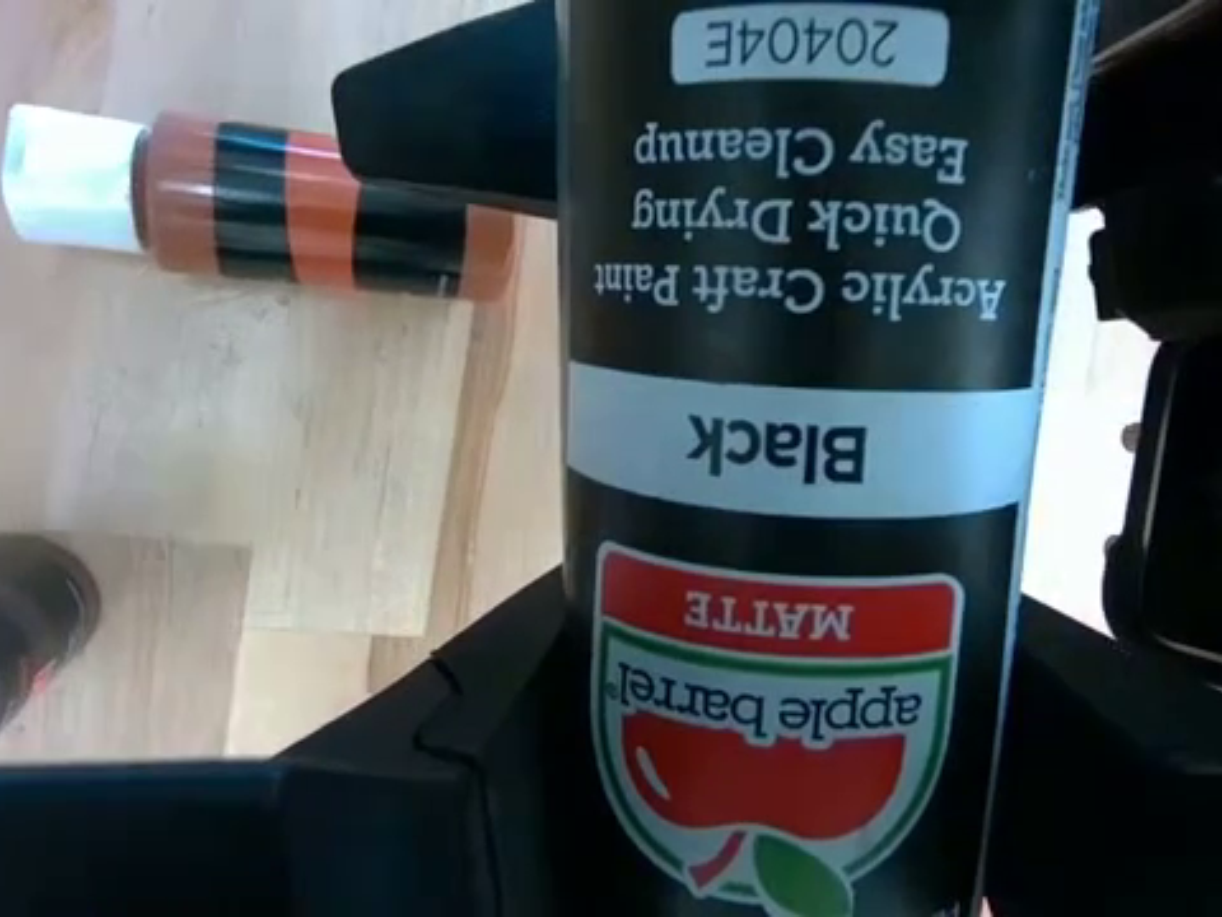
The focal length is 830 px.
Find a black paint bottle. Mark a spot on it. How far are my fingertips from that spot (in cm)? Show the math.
Where the fingertips would meet: at (773, 592), depth ~ 10.9 cm
Black paint bottle: at (813, 383), depth ~ 6.0 cm
Forward = object depth - fingertip depth = 6.0 - 10.9 = -4.9 cm
Right of the fingertips ~ -0.2 cm
Down from the fingertips ~ -2.3 cm
Total distance = sqrt(forward**2 + right**2 + down**2) = sqrt((-4.9)**2 + (-0.2)**2 + (-2.3)**2) = 5.4 cm
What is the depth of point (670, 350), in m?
0.063
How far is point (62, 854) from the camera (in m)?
0.035
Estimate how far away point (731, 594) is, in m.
0.063
